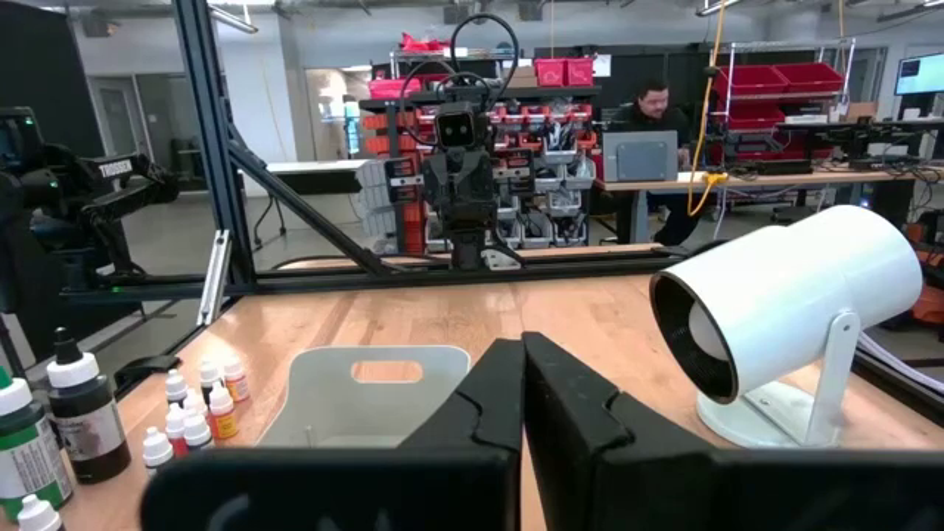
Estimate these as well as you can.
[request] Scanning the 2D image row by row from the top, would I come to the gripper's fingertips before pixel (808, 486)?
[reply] yes
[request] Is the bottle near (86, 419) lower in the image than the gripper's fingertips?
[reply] yes
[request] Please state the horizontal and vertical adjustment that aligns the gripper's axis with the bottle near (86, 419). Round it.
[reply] left 29 cm, down 17 cm
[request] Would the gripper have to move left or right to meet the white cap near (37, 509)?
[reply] left
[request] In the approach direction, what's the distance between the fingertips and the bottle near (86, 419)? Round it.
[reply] 19 cm
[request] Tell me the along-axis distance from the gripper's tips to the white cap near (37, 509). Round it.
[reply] 12 cm
